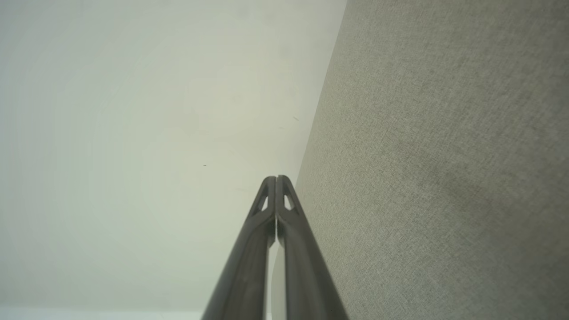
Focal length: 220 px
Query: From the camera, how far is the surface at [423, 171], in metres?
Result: 0.167 metres.
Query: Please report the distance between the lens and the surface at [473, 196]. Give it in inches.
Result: 5.1 inches.
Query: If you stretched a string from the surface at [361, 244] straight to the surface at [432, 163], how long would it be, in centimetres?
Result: 11.0 centimetres.
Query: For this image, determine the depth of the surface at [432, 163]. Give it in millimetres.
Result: 161 millimetres.
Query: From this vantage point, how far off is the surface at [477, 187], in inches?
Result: 5.1 inches.
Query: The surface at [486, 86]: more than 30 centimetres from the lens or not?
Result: No.
